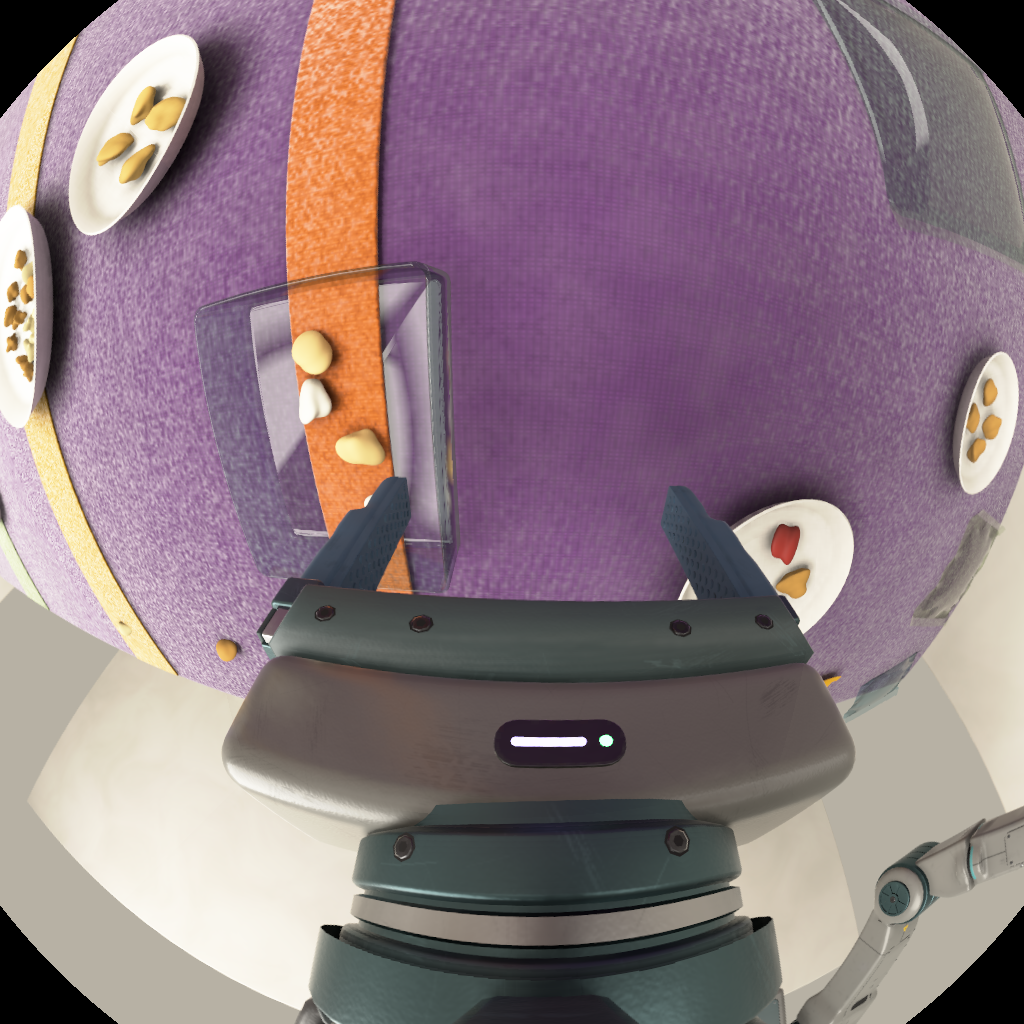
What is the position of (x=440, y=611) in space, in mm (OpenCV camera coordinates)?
(-14, 20, 74)

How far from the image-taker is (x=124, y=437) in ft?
0.753

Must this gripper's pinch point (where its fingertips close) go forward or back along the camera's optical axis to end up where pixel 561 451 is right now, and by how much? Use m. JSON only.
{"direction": "forward", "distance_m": 0.069}

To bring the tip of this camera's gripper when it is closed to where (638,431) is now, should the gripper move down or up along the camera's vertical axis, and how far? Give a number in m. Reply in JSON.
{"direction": "up", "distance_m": 0.044}

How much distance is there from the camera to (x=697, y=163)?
0.449 ft

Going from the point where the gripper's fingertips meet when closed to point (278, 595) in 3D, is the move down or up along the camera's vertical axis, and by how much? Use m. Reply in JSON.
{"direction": "down", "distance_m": 0.026}

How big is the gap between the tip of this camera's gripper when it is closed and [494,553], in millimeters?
116

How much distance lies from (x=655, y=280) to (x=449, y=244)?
0.113 meters

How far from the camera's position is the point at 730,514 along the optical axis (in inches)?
9.82

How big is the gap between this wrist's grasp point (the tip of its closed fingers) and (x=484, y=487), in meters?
0.089

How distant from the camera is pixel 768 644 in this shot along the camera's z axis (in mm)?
63

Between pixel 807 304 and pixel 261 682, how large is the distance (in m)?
0.304

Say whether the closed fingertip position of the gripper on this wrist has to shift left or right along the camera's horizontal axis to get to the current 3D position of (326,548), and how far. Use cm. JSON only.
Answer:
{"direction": "left", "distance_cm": 6.9}

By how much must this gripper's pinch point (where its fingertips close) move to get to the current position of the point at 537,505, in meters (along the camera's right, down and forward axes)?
(0.005, 0.001, 0.088)

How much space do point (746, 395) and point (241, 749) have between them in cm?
27.3

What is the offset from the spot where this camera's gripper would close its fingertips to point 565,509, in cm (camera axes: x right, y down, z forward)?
(2.4, 0.3, 8.9)

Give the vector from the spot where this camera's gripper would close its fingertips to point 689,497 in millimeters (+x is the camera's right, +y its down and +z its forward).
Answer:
(60, -1, -18)

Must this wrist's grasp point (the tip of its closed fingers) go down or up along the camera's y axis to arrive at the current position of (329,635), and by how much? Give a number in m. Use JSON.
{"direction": "down", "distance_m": 0.028}

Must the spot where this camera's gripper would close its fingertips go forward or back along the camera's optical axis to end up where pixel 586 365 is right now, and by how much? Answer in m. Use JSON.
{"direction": "forward", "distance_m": 0.042}

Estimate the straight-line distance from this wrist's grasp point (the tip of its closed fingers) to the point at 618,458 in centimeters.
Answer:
9.3
